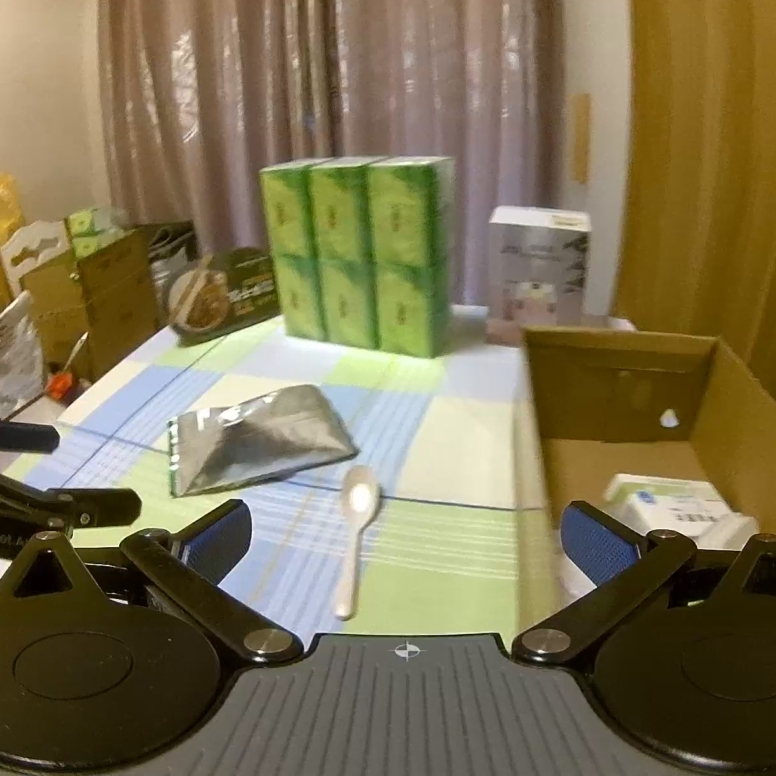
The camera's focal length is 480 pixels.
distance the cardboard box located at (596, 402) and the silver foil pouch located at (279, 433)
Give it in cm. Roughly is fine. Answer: The estimated distance from the silver foil pouch located at (279, 433) to the cardboard box located at (596, 402) is 31 centimetres.
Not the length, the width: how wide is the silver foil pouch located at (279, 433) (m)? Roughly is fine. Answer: Side to side, the width of the silver foil pouch located at (279, 433) is about 0.08 metres.
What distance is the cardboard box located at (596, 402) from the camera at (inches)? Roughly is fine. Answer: Seen from the camera, the cardboard box located at (596, 402) lies at a depth of 18 inches.
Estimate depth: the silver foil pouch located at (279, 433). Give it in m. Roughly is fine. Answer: The depth of the silver foil pouch located at (279, 433) is 0.44 metres.
